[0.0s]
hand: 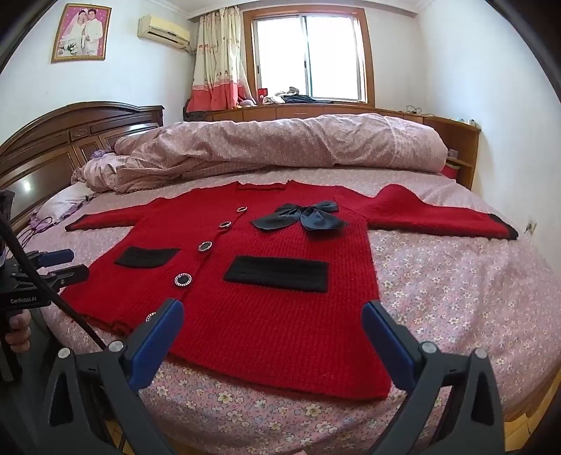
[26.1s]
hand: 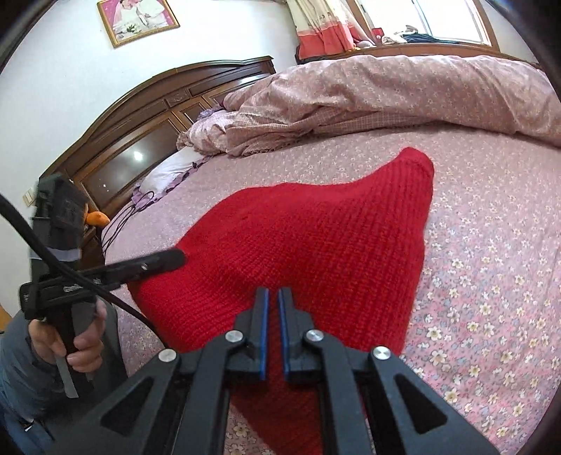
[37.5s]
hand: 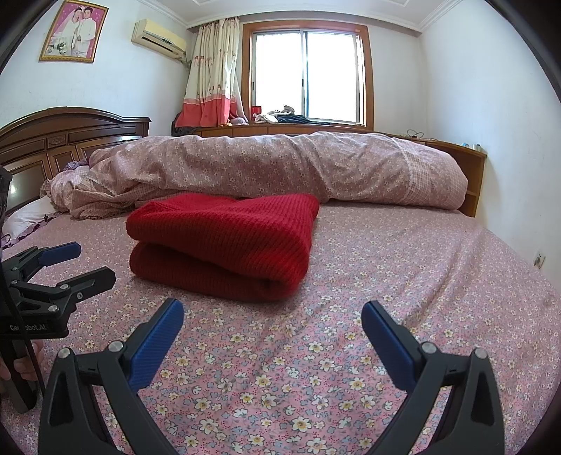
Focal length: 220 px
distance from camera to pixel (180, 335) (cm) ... 17.2
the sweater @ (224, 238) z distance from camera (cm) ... 20.5
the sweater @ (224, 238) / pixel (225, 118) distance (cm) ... 237.9
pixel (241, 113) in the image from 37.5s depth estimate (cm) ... 224.5
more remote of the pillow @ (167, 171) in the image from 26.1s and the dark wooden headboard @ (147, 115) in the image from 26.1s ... dark wooden headboard
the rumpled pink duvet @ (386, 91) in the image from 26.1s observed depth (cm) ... 31.5
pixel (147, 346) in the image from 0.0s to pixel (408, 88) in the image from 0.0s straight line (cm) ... 316.1
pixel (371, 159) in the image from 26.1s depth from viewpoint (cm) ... 31.7
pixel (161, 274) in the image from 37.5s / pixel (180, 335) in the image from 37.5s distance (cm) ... 9.3
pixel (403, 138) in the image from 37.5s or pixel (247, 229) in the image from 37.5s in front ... pixel (247, 229) in the image from 37.5s
